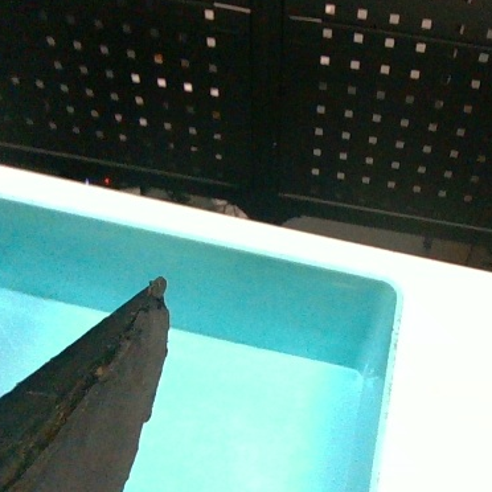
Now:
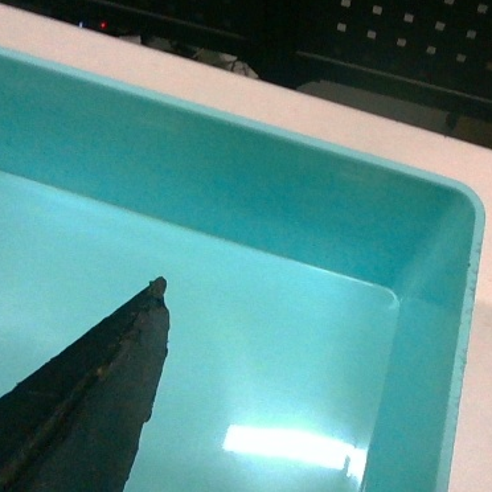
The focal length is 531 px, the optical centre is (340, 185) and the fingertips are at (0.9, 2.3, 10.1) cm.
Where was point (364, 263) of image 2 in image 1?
[332, 350]
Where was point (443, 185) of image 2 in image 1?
[374, 281]
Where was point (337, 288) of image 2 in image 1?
[315, 372]
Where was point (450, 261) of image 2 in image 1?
[385, 336]
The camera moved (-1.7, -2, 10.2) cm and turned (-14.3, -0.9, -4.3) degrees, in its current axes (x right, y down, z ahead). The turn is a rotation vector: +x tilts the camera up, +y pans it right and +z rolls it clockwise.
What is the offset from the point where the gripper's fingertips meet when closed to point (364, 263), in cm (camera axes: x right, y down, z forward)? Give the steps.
Same point in image 1: (332, 350)
Lens distortion: small
Without the rotation = (332, 350) rotated by (14.3, 0.9, 4.3) degrees = (334, 212)
Disparity in y = 212 − 263 = -51 px
Pixels from centre = 212 − 185 = 27 px
Depth = (focal length × move down − pixels from centre × move ahead) / disparity = (531 × (-2) − 27 × 10.2) / (-51) = (-1062 − 275.4) / (-51) = -1337.4 / (-51) = 26.2 cm
Right of the camera = (x − centre x) × depth / focal length = (364 − 340) × 26.2 / 531 = 1.2 cm
Down from the camera = (y − centre y) × depth / focal length = (263 − 185) × 26.2 / 531 = 3.8 cm
Offset = (right, down, depth) − fingertips = (1.2, 3.8, 26.2) − (0.9, 2.3, 10.1) = (0.3, 1.5, 16.1) cm
Between the fingers? no
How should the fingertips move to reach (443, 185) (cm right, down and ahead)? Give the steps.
Same point in image 1: (374, 281)
Lens distortion: small
Without the rotation = (374, 281) rotated by (14.3, 0.9, 4.3) degrees = (380, 150)
Disparity in x = 380 − 443 = -63 px
Pixels from centre = 380 − 340 = 40 px
Depth = (focal length × move right − pixels from centre × move ahead) / disparity = (531 × (-1.7) − 40 × 10.2) / (-63) = (-902.7 − 408) / (-63) = -1310.7 / (-63) = 20.8 cm
Right of the camera = (x − centre x) × depth / focal length = (443 − 340) × 20.8 / 531 = 4.0 cm
Down from the camera = (y − centre y) × depth / focal length = (185 − 185) × 20.8 / 531 = 0.0 cm
Offset = (right, down, depth) − fingertips = (4.0, 0.0, 20.8) − (0.9, 2.3, 10.1) = (3.1, -2.3, 10.7) cm
Between the fingers? no
